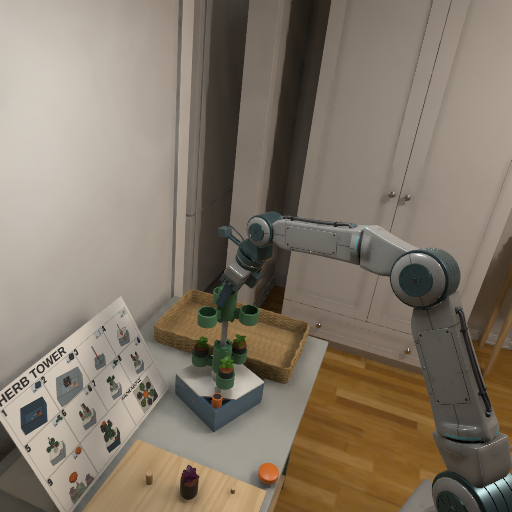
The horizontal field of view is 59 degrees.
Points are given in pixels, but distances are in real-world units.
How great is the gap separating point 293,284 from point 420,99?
1.192 m

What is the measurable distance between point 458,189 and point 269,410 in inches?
58.76

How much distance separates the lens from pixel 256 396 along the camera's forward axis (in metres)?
1.241

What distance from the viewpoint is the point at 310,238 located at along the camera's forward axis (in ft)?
2.934

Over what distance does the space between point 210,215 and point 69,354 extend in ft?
6.483

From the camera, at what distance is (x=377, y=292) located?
2503 mm

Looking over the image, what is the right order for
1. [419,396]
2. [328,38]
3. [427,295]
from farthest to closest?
[419,396] → [328,38] → [427,295]

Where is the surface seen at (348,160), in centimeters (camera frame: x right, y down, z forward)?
(46.5, -48.0, 227.9)

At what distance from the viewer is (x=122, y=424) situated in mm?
1107

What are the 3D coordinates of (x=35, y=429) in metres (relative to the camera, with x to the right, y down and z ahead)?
(-0.444, 0.350, 0.913)

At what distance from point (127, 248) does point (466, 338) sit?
3.186 ft

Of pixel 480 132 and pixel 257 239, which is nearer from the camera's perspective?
pixel 257 239

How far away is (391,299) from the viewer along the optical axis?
2499 millimetres

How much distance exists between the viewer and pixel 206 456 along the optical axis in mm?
1100

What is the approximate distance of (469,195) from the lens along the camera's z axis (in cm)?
215.0

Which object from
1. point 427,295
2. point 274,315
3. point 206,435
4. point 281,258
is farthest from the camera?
point 281,258

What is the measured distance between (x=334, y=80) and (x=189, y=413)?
166.2 centimetres

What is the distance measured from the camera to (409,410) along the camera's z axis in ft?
7.871

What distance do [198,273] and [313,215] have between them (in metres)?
0.932

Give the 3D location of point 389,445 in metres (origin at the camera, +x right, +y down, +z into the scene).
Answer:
(0.642, 0.911, 2.177)

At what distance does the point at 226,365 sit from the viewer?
1.132 m

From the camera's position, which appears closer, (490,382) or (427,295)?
(427,295)

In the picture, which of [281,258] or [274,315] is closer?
[274,315]
